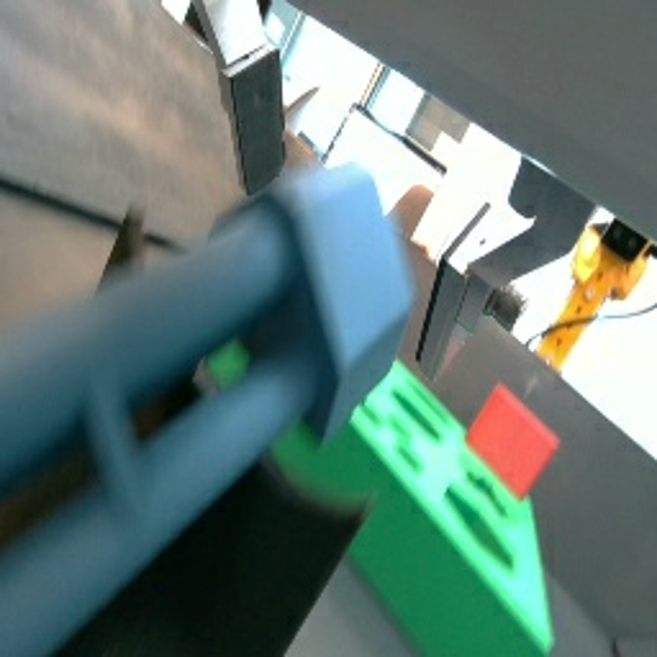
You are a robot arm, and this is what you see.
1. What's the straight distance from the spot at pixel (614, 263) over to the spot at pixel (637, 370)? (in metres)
It's about 1.514 metres.
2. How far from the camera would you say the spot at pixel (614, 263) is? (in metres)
The spot at pixel (614, 263) sits about 0.499 metres away.
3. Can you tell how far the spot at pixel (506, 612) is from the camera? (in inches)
About 7.6 inches.
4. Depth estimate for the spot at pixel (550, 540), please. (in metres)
The depth is 0.448 metres.
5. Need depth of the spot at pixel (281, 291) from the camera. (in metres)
Around 0.127 metres.
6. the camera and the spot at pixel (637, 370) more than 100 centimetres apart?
yes
